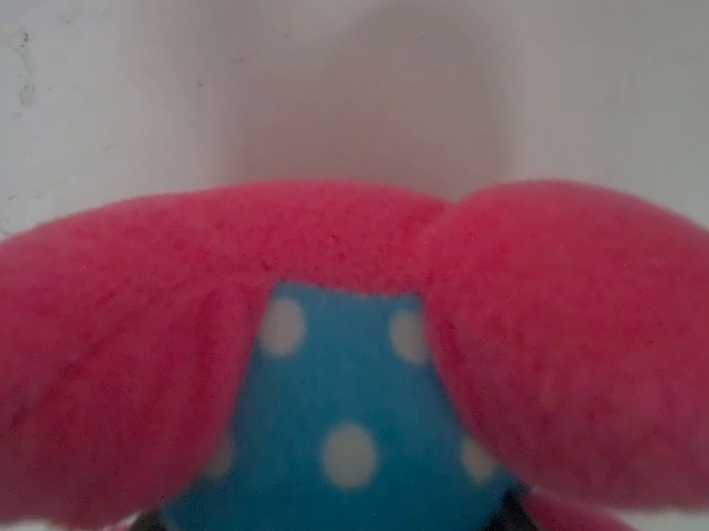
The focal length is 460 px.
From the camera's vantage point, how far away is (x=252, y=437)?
2.56 inches

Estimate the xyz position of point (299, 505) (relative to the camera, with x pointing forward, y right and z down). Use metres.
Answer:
(0.065, -0.008, 0.030)

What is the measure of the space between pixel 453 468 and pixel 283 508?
0.02 m

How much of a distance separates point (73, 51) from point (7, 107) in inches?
0.90

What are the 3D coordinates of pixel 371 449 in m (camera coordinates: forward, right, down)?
(0.065, 0.002, 0.023)

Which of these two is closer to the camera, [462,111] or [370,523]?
[370,523]

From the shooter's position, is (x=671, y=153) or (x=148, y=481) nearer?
(x=148, y=481)

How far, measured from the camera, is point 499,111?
11.1 cm

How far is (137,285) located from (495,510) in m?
0.06

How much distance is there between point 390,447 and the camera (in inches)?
2.56

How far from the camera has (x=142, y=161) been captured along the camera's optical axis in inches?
4.51

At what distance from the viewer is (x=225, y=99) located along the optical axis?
11.1 centimetres

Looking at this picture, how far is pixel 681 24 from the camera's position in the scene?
10.7 centimetres

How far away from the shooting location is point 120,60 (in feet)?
0.36

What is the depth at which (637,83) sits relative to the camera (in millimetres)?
109

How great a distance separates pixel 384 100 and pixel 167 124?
0.06 meters

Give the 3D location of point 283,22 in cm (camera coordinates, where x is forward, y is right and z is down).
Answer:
(10.7, -1.7, -5.5)

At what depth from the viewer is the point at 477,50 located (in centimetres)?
10.8

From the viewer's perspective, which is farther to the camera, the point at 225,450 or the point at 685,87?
the point at 685,87

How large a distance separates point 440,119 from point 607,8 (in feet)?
0.15
